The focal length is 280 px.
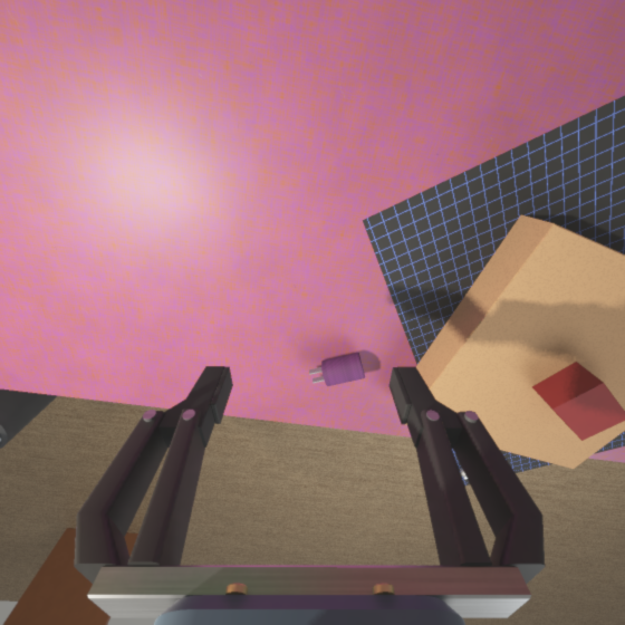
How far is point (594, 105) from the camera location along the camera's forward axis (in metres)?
0.200

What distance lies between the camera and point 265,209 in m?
0.234

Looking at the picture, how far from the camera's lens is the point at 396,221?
238mm

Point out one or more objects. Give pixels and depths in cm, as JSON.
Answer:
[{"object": "block", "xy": [580, 401], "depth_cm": 24.8}, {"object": "charger", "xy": [339, 369], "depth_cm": 28.6}, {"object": "box", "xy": [532, 337], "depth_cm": 25.0}]

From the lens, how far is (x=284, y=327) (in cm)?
29.0

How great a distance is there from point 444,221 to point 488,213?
0.117 ft

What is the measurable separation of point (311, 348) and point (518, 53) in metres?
0.279

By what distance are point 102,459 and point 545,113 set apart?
8.203 ft

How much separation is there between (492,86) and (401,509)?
260.6 cm

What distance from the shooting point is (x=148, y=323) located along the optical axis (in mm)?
287

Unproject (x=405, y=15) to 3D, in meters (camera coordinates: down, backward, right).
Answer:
(-0.189, -0.178, 0.059)

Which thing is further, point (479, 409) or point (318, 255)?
point (479, 409)

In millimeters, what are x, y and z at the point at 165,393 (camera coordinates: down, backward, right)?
(96, -334, -175)

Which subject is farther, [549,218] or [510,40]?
[549,218]

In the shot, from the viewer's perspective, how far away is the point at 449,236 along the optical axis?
0.244m

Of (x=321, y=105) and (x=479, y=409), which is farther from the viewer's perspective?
(x=479, y=409)

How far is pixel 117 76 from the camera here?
0.192m

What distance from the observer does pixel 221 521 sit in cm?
221.2
